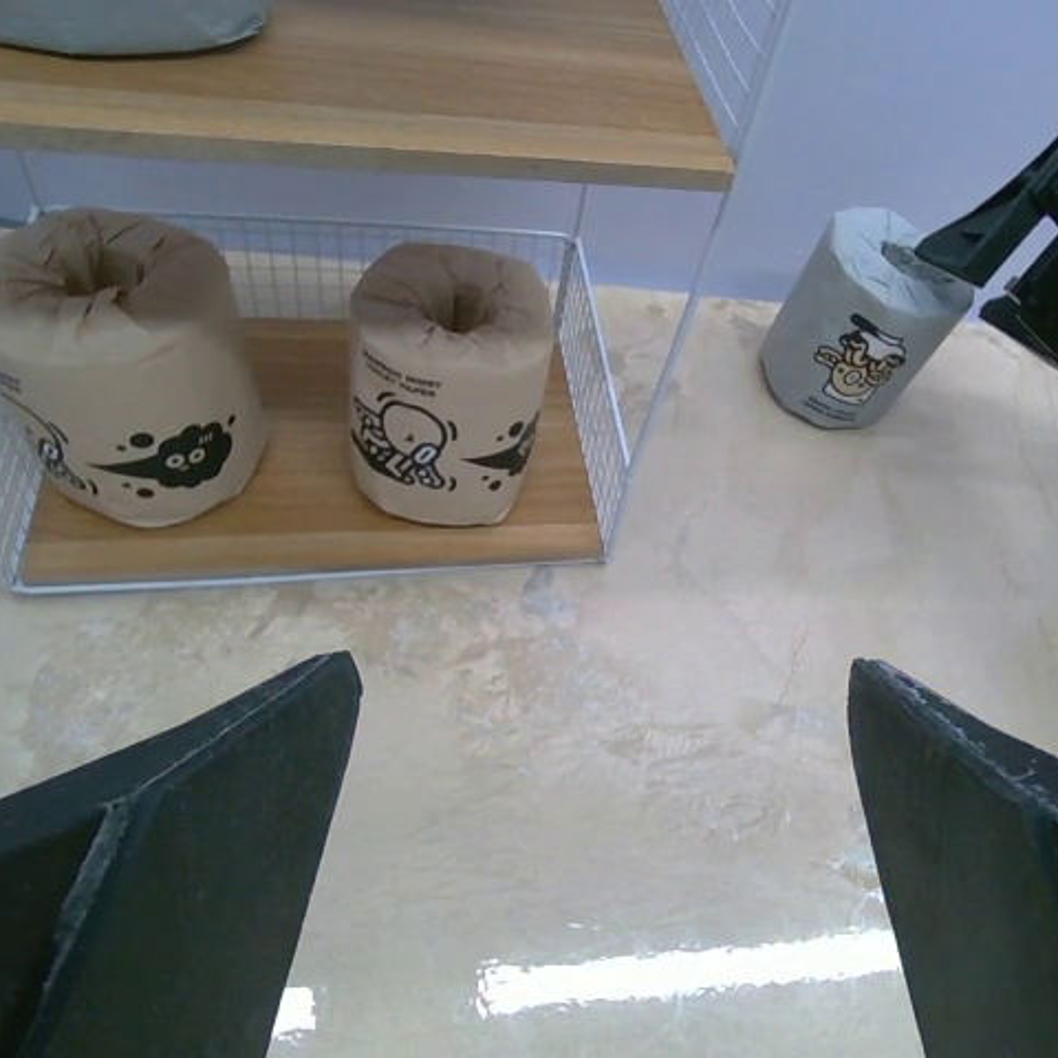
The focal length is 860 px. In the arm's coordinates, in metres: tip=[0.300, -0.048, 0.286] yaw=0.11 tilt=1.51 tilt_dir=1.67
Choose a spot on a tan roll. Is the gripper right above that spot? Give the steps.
Tan roll: at (100, 318)
Spot straight below the gripper: (490, 989)
Error right in the picture ~ -0.192 m
Error up in the picture ~ 0.215 m
Picture right, in the arm's axes = (cos(yaw), sin(yaw)) = (cos(0.11), sin(0.11)) = (0.994, 0.110)
Picture up, in the arm's axes = (-sin(yaw), cos(yaw)) = (-0.110, 0.994)
Move = error right * picture right + error up * picture up = -0.192 * (0.994, 0.110) + 0.215 * (-0.110, 0.994) = (-0.214, 0.193) m
Goal = tip + move = (0.300, -0.048) + (-0.214, 0.193) = (0.086, 0.145) m
Distance to move = sqrt((-0.214)**2 + 0.193**2) = 0.288 m
Lined up (within 0.02 m)? 0.288 >= 0.02, so no
